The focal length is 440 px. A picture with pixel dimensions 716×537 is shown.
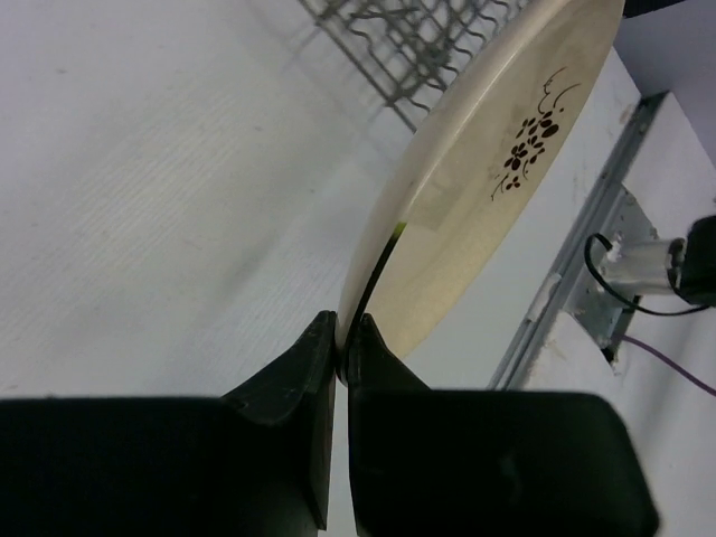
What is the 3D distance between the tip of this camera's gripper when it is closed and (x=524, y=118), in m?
0.109

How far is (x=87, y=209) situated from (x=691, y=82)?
0.748m

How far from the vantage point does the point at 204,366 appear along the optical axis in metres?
0.314

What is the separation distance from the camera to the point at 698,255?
0.436m

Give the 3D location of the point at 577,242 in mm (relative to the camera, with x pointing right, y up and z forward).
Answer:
(261, 39, 523)

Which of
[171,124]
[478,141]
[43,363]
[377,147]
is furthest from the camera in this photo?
[377,147]

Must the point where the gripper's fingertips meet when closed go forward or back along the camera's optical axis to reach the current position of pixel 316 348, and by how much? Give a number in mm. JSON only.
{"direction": "back", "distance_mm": 41}

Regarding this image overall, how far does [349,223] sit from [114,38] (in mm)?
210

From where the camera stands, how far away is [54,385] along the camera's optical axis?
269 mm

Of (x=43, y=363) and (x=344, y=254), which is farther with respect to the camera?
(x=344, y=254)

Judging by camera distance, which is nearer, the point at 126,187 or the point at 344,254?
the point at 126,187

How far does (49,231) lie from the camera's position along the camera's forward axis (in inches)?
10.61

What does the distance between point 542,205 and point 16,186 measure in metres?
0.478

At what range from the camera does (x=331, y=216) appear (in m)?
0.365

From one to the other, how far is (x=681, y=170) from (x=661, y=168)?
5.6cm

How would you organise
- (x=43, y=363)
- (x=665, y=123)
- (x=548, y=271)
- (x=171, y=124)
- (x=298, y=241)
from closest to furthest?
(x=43, y=363) < (x=171, y=124) < (x=298, y=241) < (x=548, y=271) < (x=665, y=123)

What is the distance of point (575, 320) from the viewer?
510mm

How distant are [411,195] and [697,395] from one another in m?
0.782

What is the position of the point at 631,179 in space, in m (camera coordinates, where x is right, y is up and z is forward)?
(0.357, 0.125, 0.571)

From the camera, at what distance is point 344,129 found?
0.372 meters

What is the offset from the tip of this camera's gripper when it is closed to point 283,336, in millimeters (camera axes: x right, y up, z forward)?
(-55, -32, 194)

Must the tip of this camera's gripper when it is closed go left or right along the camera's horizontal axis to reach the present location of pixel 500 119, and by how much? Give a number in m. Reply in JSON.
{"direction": "right", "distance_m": 0.060}

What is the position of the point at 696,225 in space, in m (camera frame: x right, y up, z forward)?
(0.352, 0.051, 0.454)

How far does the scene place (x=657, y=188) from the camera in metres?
0.601

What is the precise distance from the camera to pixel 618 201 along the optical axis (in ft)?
1.814

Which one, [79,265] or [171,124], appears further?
[171,124]
